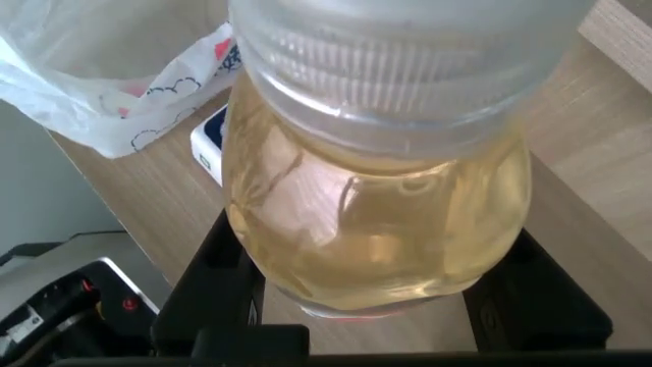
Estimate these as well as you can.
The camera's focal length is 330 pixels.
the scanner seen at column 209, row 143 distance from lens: 13.1 in.
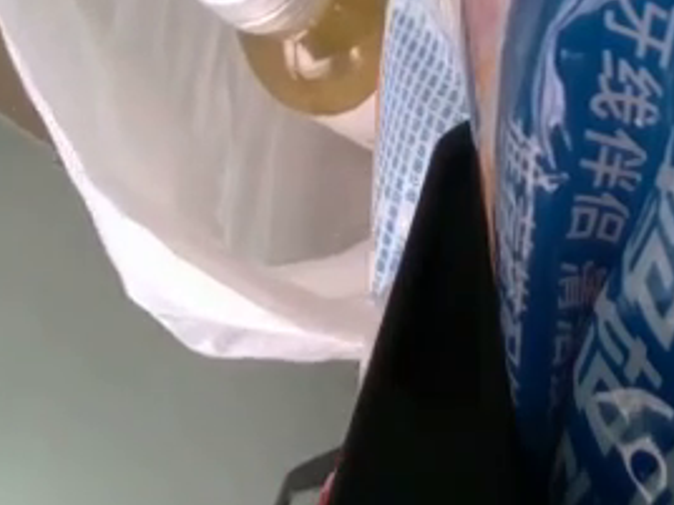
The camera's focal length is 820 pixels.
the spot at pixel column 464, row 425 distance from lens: 2.9 in.
